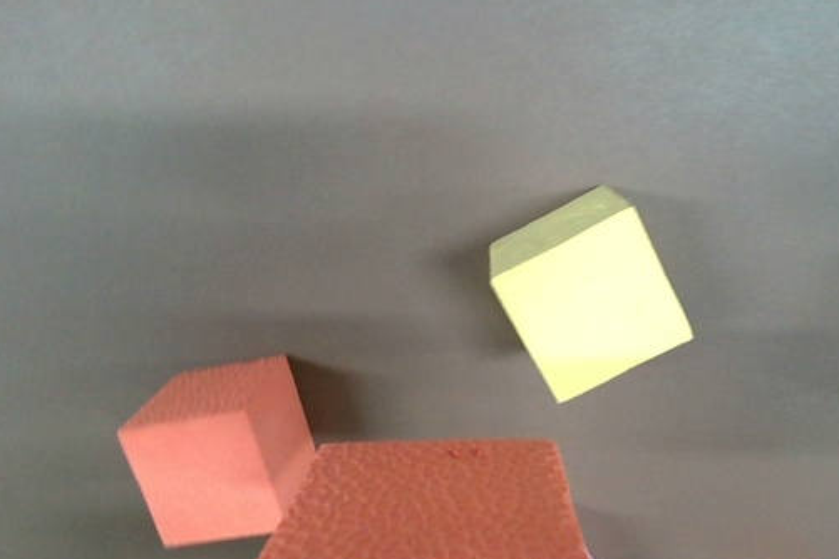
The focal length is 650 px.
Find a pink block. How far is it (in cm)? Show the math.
Location: (220, 451)
Edge pixels: (138, 481), (307, 427)
Apparent span = √((307 − 138)² + (481 − 427)²) = 177 px
Physical span ≈ 8.0 cm
Depth = focal length × physical span / apparent span = 650 × 8.0 / 177 = 29.4 cm
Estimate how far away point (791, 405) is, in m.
0.328
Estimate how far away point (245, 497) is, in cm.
28.4
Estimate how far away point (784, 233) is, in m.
0.297
